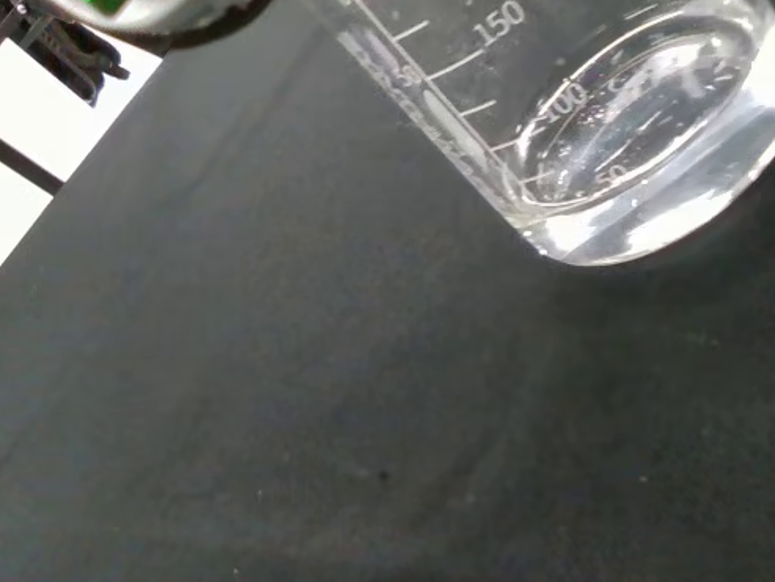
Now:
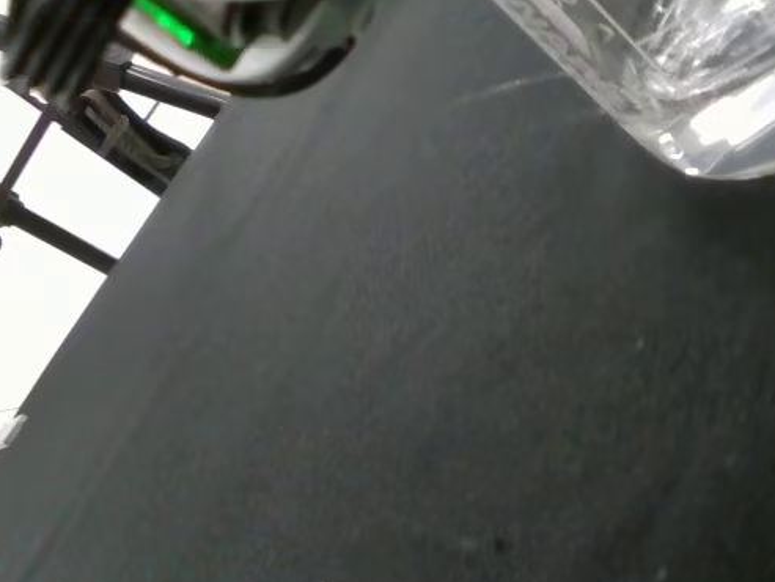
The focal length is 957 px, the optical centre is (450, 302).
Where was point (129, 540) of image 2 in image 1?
[95, 446]
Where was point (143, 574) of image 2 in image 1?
[111, 474]
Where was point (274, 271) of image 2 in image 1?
[225, 237]
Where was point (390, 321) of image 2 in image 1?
[321, 304]
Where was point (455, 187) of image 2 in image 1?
[380, 204]
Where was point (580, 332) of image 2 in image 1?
[451, 340]
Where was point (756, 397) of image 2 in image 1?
[542, 401]
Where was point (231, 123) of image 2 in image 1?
[183, 72]
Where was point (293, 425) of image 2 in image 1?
[239, 373]
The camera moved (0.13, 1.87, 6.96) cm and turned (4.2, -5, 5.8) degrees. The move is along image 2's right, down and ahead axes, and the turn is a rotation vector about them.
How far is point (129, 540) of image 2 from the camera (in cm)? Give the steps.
Match in image 1: (95, 446)
Lens distortion: small
Without the rotation = (95, 446) rotated by (-4.2, 5, -5.8) degrees = (202, 544)
Parallax in x = 202 - 129 = 73 px
Pixels from centre = 202 - 450 = -248 px
Depth = (focal length × move right - pixels from centre × move ahead) / parallax = (957 × 0.13 - (-248) × 6.96) / 73 = (124.41 - (-1726.08)) / 73 = 1850.49 / 73 = 25.3 cm
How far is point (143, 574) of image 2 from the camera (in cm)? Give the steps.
Match in image 1: (111, 474)
Lens distortion: small
Without the rotation = (111, 474) rotated by (-4.2, 5, -5.8) degrees = (220, 571)
Parallax in x = 220 - 143 = 77 px
Pixels from centre = 220 - 450 = -230 px
Depth = (focal length × move right - pixels from centre × move ahead) / parallax = (957 × 0.13 - (-230) × 6.96) / 77 = (124.41 - (-1600.8)) / 77 = 1725.21 / 77 = 22.4 cm
